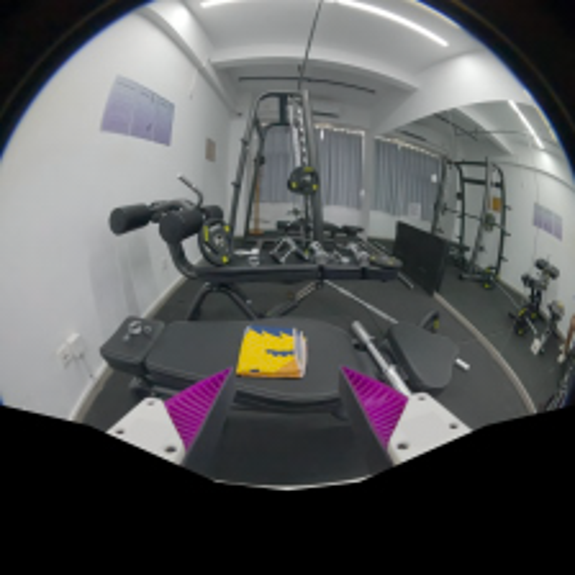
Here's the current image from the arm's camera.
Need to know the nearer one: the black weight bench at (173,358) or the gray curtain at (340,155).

The black weight bench.

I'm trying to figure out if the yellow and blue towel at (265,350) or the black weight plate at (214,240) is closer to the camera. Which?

The yellow and blue towel.

